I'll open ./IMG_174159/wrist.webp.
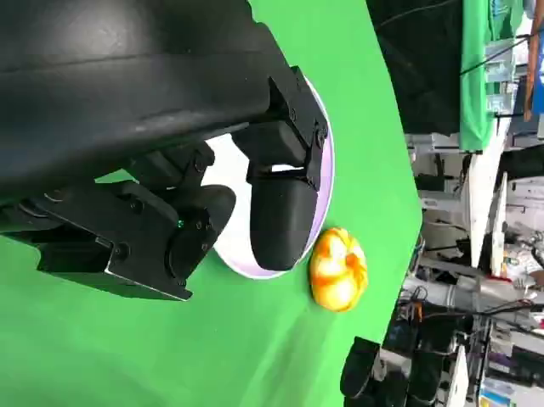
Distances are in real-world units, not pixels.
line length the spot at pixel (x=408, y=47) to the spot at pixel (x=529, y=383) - 140.0 inches
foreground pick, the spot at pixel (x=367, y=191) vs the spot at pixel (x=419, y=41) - the spot at pixel (x=367, y=191)
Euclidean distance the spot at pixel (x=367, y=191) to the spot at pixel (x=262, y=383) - 13.2 inches
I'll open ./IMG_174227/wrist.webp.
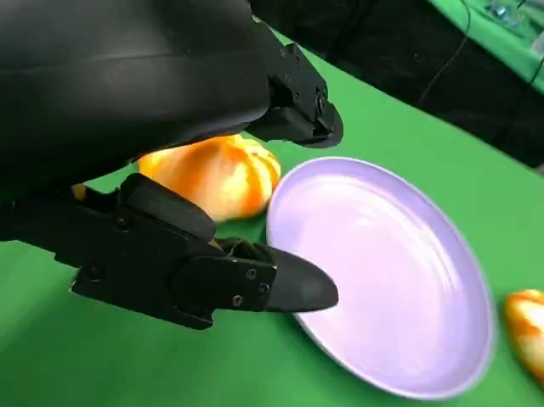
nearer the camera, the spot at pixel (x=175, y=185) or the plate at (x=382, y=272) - the spot at pixel (x=175, y=185)
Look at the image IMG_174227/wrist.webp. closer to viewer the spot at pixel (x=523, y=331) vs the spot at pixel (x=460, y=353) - the spot at pixel (x=460, y=353)
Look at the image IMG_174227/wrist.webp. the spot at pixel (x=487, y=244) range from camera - 14.8 inches
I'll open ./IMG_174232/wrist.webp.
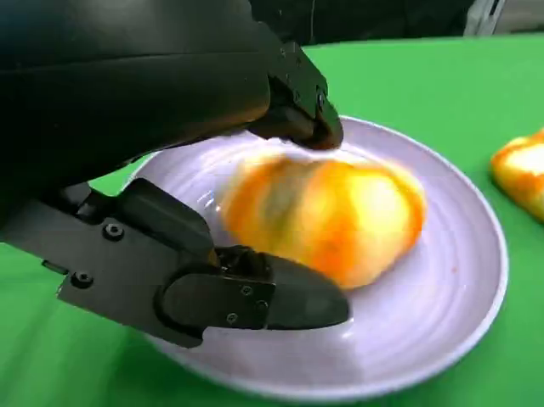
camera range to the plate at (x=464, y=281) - 6.2 inches
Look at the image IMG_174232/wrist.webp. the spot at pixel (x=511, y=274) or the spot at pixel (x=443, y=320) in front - the spot at pixel (x=443, y=320)
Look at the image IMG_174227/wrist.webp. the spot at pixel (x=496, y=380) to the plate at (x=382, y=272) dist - 4.8 inches
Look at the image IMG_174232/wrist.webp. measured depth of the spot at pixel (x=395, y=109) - 12.9 inches
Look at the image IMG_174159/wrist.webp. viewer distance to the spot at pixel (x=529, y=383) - 118.3 inches
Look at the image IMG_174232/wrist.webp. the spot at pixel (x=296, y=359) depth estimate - 5.5 inches
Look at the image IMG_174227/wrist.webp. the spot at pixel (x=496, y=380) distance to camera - 10.4 inches
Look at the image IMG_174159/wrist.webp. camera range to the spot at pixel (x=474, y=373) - 121.7 inches
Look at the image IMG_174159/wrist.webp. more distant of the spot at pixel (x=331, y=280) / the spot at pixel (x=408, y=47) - the spot at pixel (x=408, y=47)
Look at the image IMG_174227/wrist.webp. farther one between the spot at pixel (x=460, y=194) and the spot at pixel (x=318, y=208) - the spot at pixel (x=460, y=194)
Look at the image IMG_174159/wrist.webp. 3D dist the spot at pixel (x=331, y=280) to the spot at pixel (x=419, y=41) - 27.4 inches
